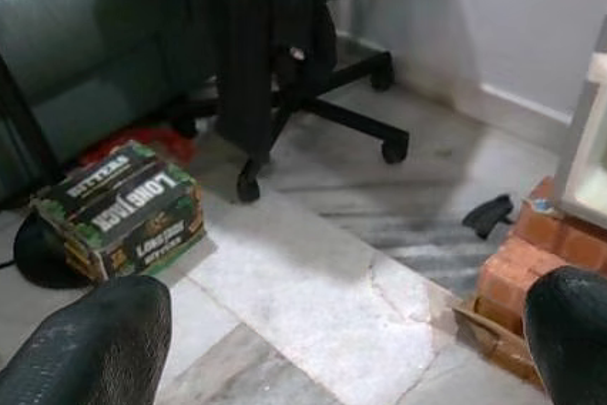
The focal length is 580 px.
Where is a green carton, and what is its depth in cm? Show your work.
Position in the image: (123, 210)
Edge pixels: (66, 252), (189, 175)
Size in pixels = sqrt((189 - 66)**2 + (252 - 175)**2) = 145 px
Real size ~ 25.3 cm
Depth = focal length * real size / size in pixels = 580 * 25.3 / 145 = 101.2 cm
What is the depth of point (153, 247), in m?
1.036
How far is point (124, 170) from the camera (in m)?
1.052
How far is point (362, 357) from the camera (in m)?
0.928
